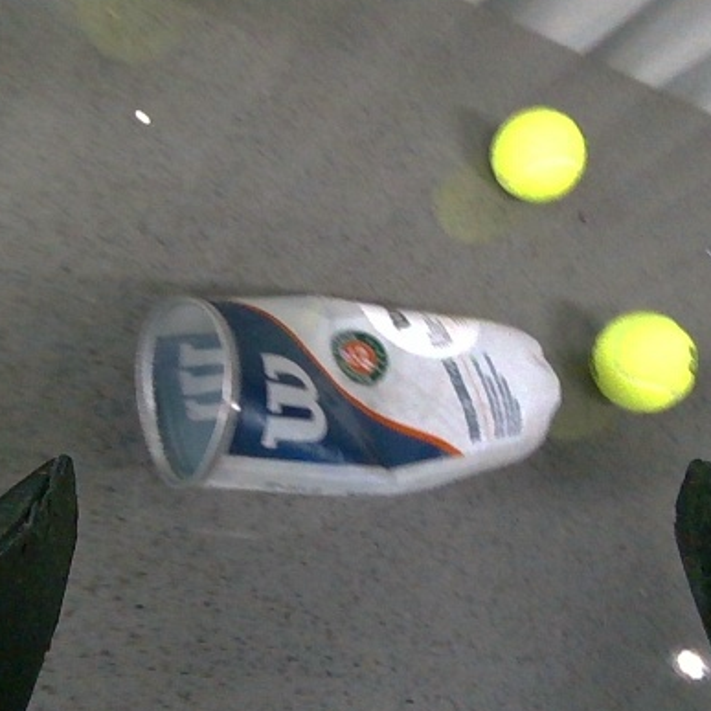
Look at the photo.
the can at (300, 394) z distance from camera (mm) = 279
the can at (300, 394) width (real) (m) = 0.088
